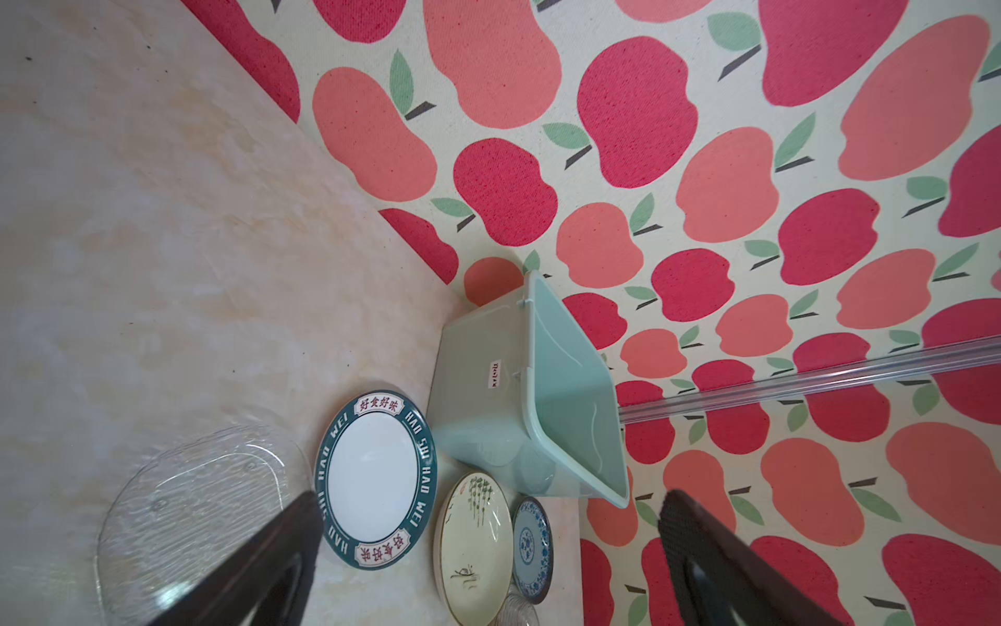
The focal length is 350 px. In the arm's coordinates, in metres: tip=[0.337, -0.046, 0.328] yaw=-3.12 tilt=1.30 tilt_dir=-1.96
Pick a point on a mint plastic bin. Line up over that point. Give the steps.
Mint plastic bin: pixel (523, 407)
Where the gripper would land: (113, 552)
Error right in the image ~ 0.253 m
Error up in the image ~ 0.130 m
Image right, in the arm's axes = (cos(yaw), sin(yaw)) = (cos(-3.12), sin(-3.12)) = (-1.000, -0.022)
Image up, in the arm's axes = (-sin(yaw), cos(yaw)) = (0.022, -1.000)
Move = error right * image right + error up * image up = 0.253 * (-1.000, -0.022) + 0.130 * (0.022, -1.000) = (-0.250, -0.136) m
Target = tip + move = (0.337, -0.046) + (-0.250, -0.136) = (0.087, -0.182) m
Distance to move = sqrt((-0.250)**2 + (-0.136)**2) = 0.285 m
Already lined up (within 0.02 m)? 0.285 >= 0.02, so no
